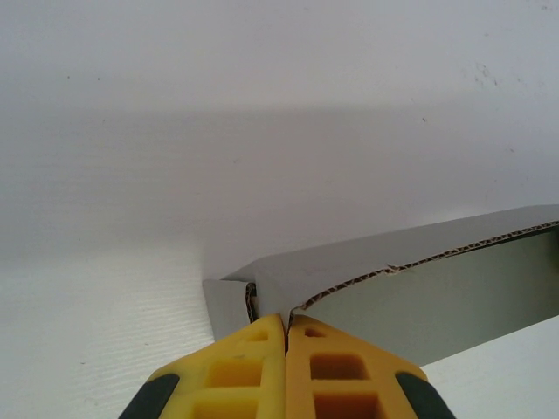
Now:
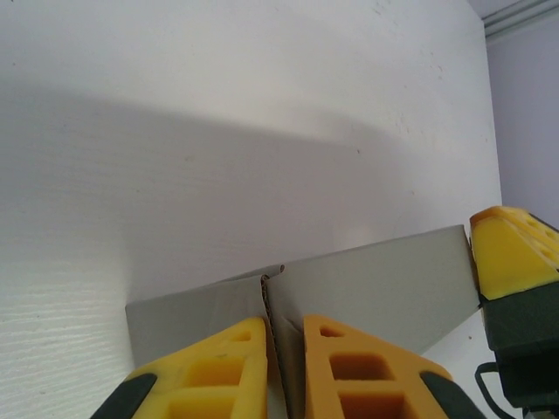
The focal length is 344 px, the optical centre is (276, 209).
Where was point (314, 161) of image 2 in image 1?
[369, 139]
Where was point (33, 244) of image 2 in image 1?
[128, 240]
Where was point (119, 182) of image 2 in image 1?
[183, 188]
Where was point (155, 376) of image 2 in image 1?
on the gripper
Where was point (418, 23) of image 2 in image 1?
out of view
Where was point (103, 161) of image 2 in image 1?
[169, 174]
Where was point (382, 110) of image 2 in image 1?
[452, 70]
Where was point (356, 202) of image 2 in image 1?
[429, 173]
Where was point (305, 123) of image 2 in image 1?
[352, 105]
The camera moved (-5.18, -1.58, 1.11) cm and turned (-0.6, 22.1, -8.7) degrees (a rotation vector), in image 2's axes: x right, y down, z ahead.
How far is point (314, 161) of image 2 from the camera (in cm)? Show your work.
Match in image 1: (369, 139)
Lens distortion: small
Without the rotation = (369, 139) rotated by (0.6, -22.1, 8.7) degrees = (244, 142)
Disparity in x = 244 - 314 = -70 px
Pixels from centre = 244 - 276 = -32 px
Depth = (focal length * move right - pixels from centre * move ahead) / disparity = (344 * (-5.18) - (-32) * 1.11) / (-70) = (-1781.92 - (-35.52)) / (-70) = -1746.4 / (-70) = 24.9 cm
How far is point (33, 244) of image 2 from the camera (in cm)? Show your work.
Match in image 1: (128, 240)
Lens distortion: small
Without the rotation = (128, 240) rotated by (0.6, -22.1, 8.7) degrees = (-76, 203)
Disparity in x = -76 - 33 = -109 px
Pixels from centre = -76 - 276 = -352 px
Depth = (focal length * move right - pixels from centre * move ahead) / disparity = (344 * (-5.18) - (-352) * 1.11) / (-109) = (-1781.92 - (-390.72)) / (-109) = -1391.2 / (-109) = 12.8 cm
